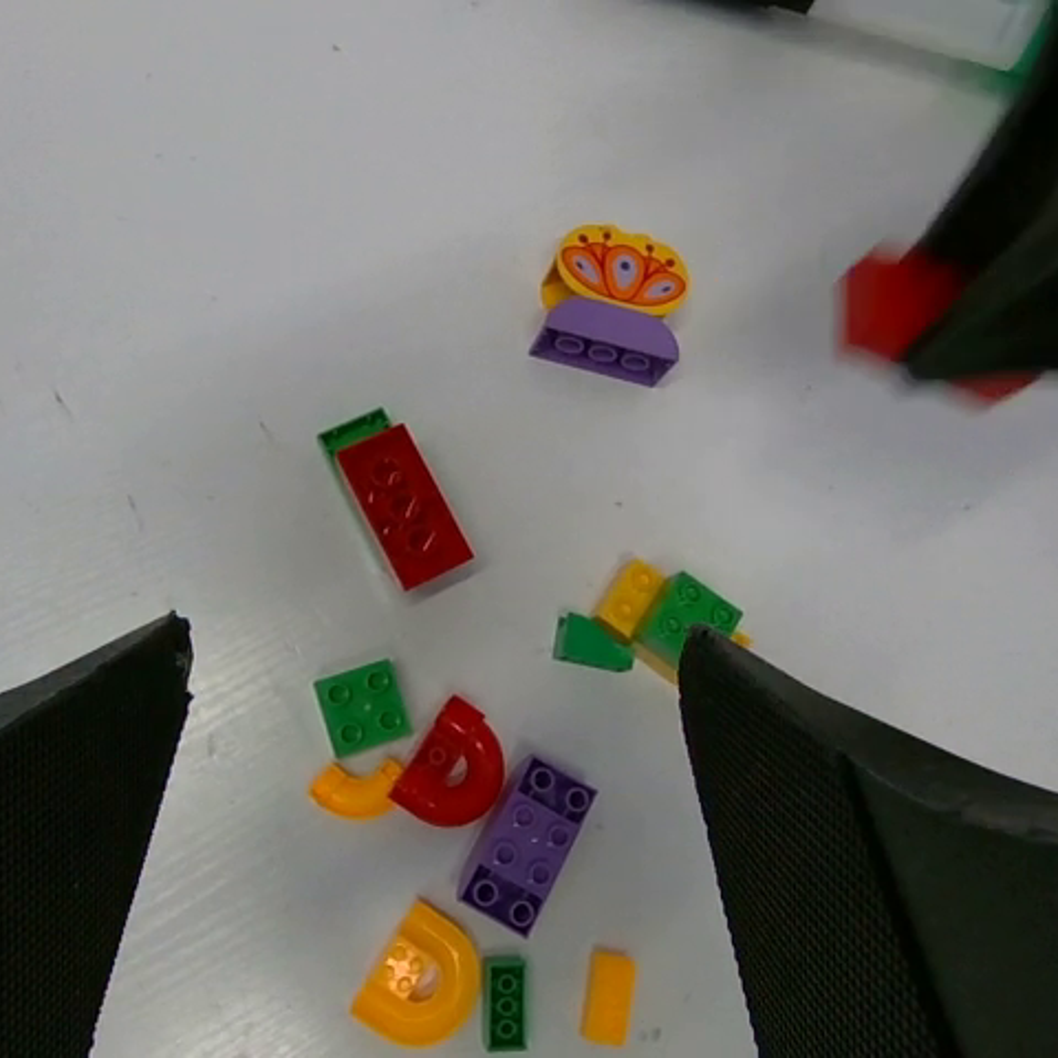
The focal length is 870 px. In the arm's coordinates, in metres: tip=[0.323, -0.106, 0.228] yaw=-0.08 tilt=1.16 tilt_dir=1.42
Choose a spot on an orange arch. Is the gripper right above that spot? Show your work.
Orange arch: at (417, 970)
Where the gripper would land: (370, 715)
Offset right in the picture ≈ 0.023 m
Offset up in the picture ≈ -0.096 m
Picture right, in the arm's axes = (cos(yaw), sin(yaw)) = (cos(-0.08), sin(-0.08)) = (0.997, -0.080)
Picture up, in the arm's axes = (-sin(yaw), cos(yaw)) = (0.080, 0.997)
Move = offset right · picture right + offset up · picture up = 0.023 · (0.997, -0.080) + (-0.096) · (0.080, 0.997) = (0.015, -0.098) m
New position = tip + move = (0.323, -0.106) + (0.015, -0.098) = (0.338, -0.204) m
Length of the move = √(0.015² + (-0.098)²) = 0.099 m
Lined up (within 0.02 m)? 0.099 ≥ 0.02, so no
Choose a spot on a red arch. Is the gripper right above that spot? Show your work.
Red arch: at (452, 765)
Where the gripper would land: (370, 715)
Offset right in the picture ≈ 0.034 m
Offset up in the picture ≈ -0.018 m
Picture right, in the arm's axes = (cos(yaw), sin(yaw)) = (cos(-0.08), sin(-0.08)) = (0.997, -0.080)
Picture up, in the arm's axes = (-sin(yaw), cos(yaw)) = (0.080, 0.997)
Move = offset right · picture right + offset up · picture up = 0.034 · (0.997, -0.080) + (-0.018) · (0.080, 0.997) = (0.032, -0.021) m
New position = tip + move = (0.323, -0.106) + (0.032, -0.021) = (0.355, -0.127) m
Length of the move = √(0.032² + (-0.021)²) = 0.038 m
Lined up (within 0.02 m)? 0.038 ≥ 0.02, so no
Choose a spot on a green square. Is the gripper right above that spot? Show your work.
Green square: at (362, 708)
Where the gripper would land: (370, 715)
Offset right in the picture ≈ -0.003 m
Offset up in the picture ≈ 0.003 m
Picture right, in the arm's axes = (cos(yaw), sin(yaw)) = (cos(-0.08), sin(-0.08)) = (0.997, -0.080)
Picture up, in the arm's axes = (-sin(yaw), cos(yaw)) = (0.080, 0.997)
Move = offset right · picture right + offset up · picture up = -0.003 · (0.997, -0.080) + 0.003 · (0.080, 0.997) = (-0.003, 0.003) m
New position = tip + move = (0.323, -0.106) + (-0.003, 0.003) = (0.320, -0.103) m
Length of the move = √((-0.003)² + 0.003²) = 0.004 m
Lined up (within 0.02 m)? 0.004 < 0.02, so yes
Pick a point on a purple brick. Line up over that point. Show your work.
Purple brick: at (527, 843)
Where the gripper would land: (370, 715)
Offset right in the picture ≈ 0.064 m
Offset up in the picture ≈ -0.047 m
Picture right, in the arm's axes = (cos(yaw), sin(yaw)) = (cos(-0.08), sin(-0.08)) = (0.997, -0.080)
Picture up, in the arm's axes = (-sin(yaw), cos(yaw)) = (0.080, 0.997)
Move = offset right · picture right + offset up · picture up = 0.064 · (0.997, -0.080) + (-0.047) · (0.080, 0.997) = (0.060, -0.052) m
New position = tip + move = (0.323, -0.106) + (0.060, -0.052) = (0.383, -0.158) m
Length of the move = √(0.060² + (-0.052)²) = 0.079 m
Lined up to begin with (within 0.02 m)? 0.079 ≥ 0.02, so no
